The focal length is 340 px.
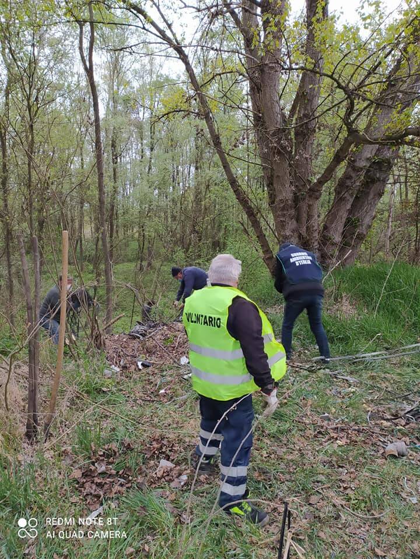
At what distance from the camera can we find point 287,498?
2.64 m

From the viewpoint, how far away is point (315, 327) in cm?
471

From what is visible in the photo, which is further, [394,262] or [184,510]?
[394,262]

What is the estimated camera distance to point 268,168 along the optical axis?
23.7ft

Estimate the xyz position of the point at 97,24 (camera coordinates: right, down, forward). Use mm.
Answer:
(-2190, -4978, 6660)

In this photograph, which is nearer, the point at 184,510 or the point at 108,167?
the point at 184,510

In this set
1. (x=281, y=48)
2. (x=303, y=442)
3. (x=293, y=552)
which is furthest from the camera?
(x=281, y=48)

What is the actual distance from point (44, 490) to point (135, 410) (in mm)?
1379

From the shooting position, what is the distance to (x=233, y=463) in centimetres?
244

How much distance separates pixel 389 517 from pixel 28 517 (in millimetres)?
2477

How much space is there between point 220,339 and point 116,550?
1.41 m

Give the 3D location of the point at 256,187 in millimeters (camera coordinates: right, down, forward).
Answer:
(1245, -2481, 9164)

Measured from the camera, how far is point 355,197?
771 cm

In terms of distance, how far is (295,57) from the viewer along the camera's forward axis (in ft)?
17.5

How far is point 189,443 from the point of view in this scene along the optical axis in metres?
3.27

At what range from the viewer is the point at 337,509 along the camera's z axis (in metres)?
2.51

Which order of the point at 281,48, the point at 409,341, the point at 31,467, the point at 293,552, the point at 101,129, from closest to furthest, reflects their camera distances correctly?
1. the point at 293,552
2. the point at 31,467
3. the point at 409,341
4. the point at 281,48
5. the point at 101,129

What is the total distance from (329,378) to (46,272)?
11.6 meters

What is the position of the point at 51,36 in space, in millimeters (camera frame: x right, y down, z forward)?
(-3797, -5817, 8156)

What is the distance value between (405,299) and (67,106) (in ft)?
40.7

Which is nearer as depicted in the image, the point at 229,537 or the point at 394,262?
the point at 229,537

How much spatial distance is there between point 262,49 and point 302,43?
62 centimetres

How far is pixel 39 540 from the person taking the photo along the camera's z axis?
2.12 meters
